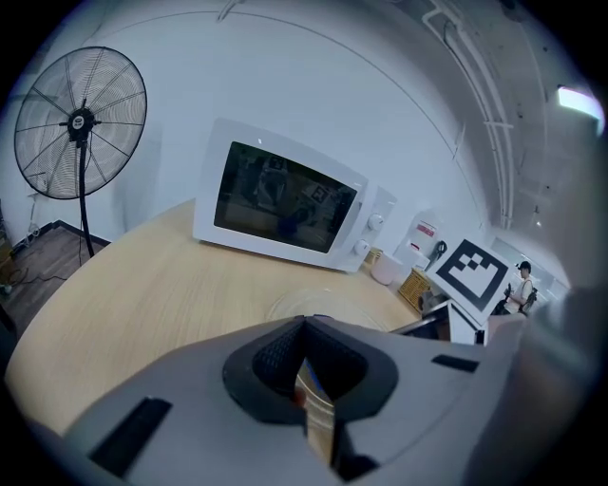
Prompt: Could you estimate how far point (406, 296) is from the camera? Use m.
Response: Around 0.415 metres.

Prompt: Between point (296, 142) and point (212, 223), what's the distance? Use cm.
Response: Best guess: 22.4 centimetres.

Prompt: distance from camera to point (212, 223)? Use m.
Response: Somewhere near 0.260 metres.

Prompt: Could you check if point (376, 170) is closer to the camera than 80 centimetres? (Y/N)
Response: N.

